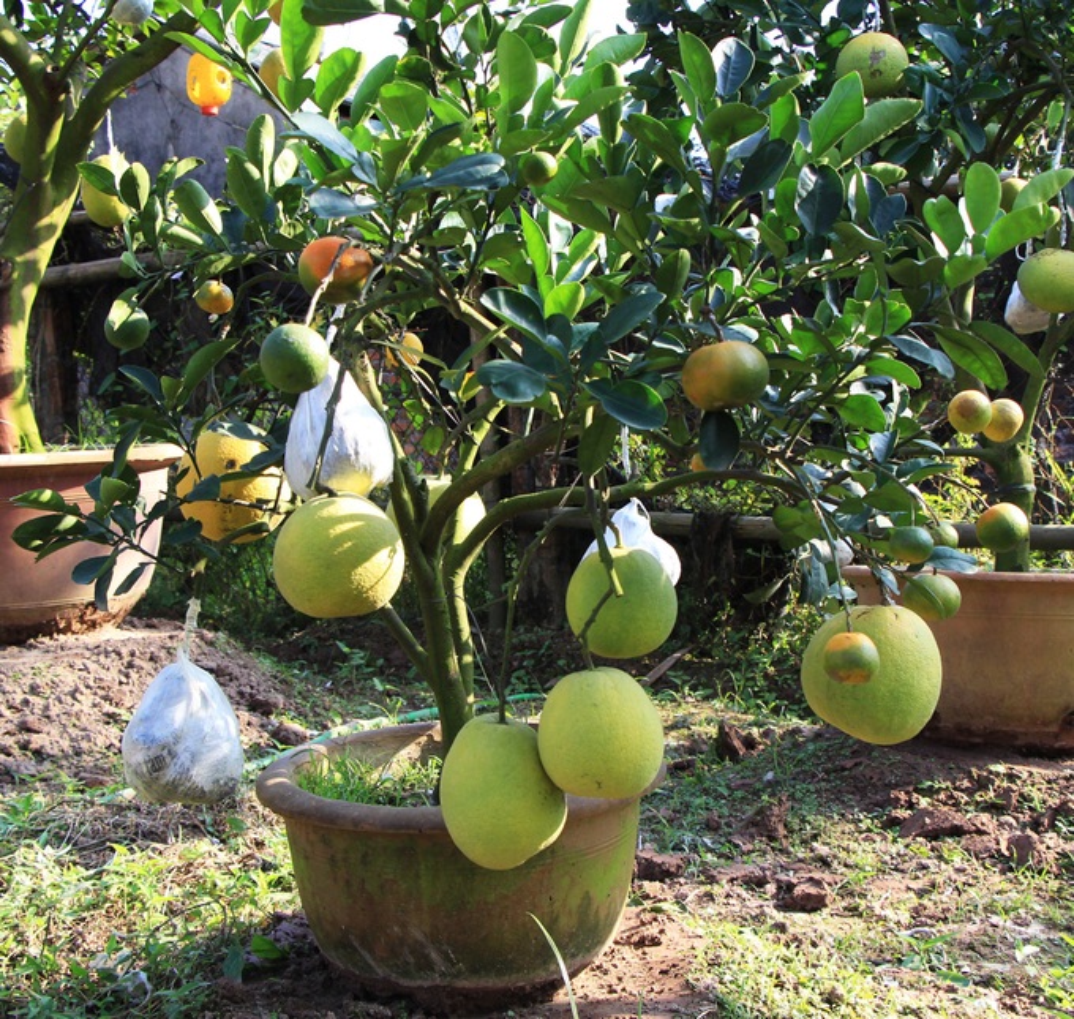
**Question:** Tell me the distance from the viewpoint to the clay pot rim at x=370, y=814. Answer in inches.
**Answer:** Maybe 72.6 inches.

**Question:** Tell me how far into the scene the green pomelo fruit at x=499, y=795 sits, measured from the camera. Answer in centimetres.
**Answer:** The depth is 155.0 centimetres.

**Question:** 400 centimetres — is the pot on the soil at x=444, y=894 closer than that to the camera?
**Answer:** Yes.

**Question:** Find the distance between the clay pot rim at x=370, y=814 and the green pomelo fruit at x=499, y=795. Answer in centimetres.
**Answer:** I get 33.7 centimetres.

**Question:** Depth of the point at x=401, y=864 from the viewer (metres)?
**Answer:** It's 1.864 metres away.

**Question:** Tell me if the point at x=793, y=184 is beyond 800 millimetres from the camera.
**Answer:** Yes.

